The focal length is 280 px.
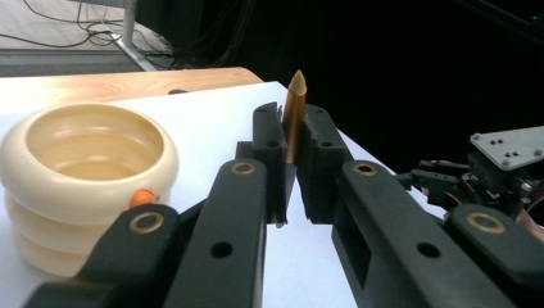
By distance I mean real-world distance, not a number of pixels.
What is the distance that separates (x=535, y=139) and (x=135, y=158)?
1.247ft

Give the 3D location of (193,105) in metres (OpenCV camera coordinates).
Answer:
(-0.122, -0.075, 0.438)

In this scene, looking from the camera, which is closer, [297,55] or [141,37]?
[297,55]

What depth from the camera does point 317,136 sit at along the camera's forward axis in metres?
0.09

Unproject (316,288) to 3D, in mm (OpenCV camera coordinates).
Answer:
(46, 136, 279)

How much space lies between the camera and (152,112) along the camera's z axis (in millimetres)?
382

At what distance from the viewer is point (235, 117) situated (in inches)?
18.31

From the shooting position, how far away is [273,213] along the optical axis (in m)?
0.09

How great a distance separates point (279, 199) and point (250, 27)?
1570 millimetres

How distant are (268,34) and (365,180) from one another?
5.157 feet

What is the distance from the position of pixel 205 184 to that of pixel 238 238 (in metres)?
0.28

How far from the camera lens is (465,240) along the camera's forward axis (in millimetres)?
57

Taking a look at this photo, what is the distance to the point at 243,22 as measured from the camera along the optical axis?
4.872 feet

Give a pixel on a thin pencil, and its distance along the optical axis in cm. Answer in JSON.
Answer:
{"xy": [294, 116], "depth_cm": 10.2}

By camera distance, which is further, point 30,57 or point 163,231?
point 30,57

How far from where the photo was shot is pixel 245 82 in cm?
64.1

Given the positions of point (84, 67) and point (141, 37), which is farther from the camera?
point (141, 37)

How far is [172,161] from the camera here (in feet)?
0.65
